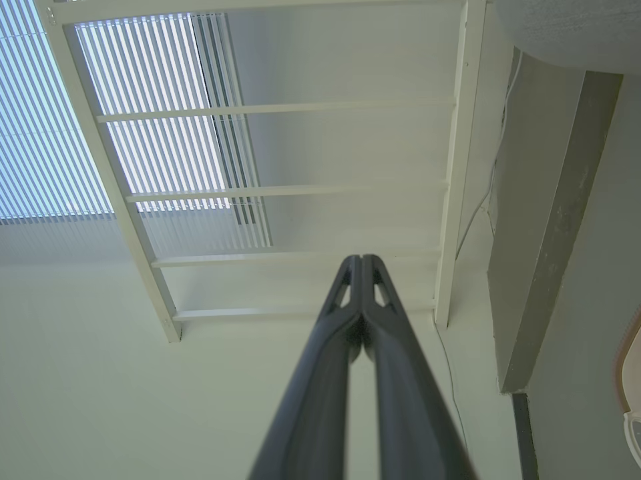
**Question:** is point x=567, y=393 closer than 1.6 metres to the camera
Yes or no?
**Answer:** Yes

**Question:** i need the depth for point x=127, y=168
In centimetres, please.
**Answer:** 89.8 centimetres

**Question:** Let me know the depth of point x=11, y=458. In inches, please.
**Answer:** 39.7 inches

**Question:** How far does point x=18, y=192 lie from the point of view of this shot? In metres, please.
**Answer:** 1.229 metres

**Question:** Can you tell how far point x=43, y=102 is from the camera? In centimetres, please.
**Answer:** 106.0 centimetres

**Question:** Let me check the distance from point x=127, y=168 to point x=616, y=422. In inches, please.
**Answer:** 49.1 inches

